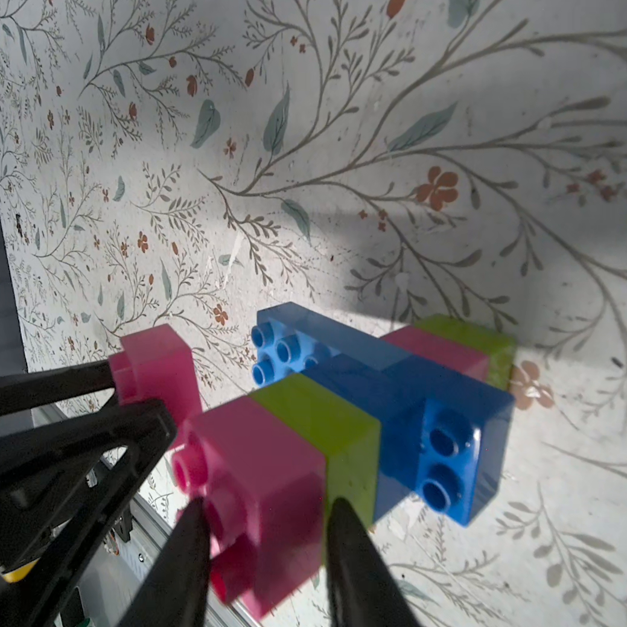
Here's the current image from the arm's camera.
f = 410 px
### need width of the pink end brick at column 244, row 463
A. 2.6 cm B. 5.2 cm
A.

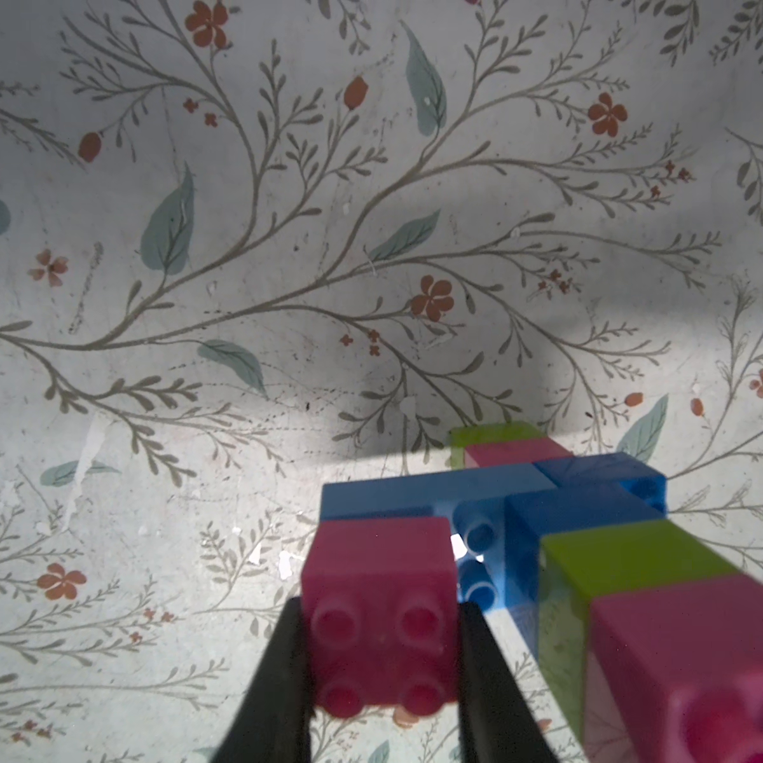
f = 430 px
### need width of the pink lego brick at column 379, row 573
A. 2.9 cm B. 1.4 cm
A.

